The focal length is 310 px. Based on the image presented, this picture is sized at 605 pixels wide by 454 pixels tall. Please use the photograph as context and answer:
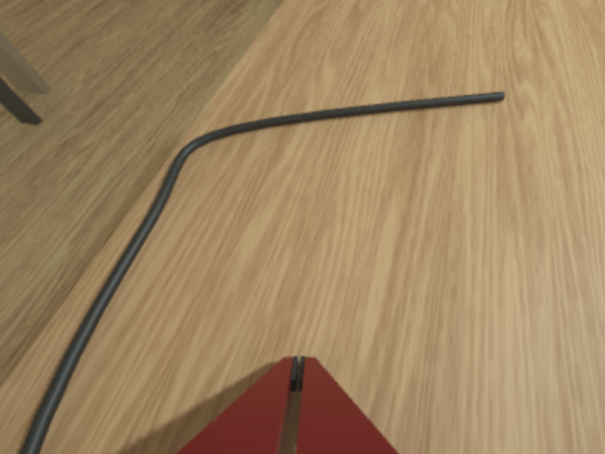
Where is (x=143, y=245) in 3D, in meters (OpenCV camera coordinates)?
(-0.092, 0.011, 0.184)

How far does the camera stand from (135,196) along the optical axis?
130.2 cm

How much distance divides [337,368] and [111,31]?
2751 millimetres

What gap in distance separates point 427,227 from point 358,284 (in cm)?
5.2

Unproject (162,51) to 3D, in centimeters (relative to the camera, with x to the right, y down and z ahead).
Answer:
(-85.1, -106.8, 193.7)

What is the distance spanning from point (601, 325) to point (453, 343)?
6.6cm

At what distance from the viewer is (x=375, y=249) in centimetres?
16.5

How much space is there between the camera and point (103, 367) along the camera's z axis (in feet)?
0.487

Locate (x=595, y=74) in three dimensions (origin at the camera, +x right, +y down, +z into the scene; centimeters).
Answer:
(21.9, -11.3, 22.3)

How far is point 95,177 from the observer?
4.558 feet

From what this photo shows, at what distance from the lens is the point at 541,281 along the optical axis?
14.6 cm

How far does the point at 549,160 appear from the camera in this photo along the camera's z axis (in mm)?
184

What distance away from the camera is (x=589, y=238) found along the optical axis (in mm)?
155

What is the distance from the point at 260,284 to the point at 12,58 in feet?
7.293

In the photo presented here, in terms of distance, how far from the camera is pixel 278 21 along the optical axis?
316 millimetres

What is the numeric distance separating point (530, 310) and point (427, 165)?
9.8cm

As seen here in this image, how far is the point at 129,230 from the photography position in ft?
0.625

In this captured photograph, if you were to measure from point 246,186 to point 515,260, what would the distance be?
15.7 centimetres
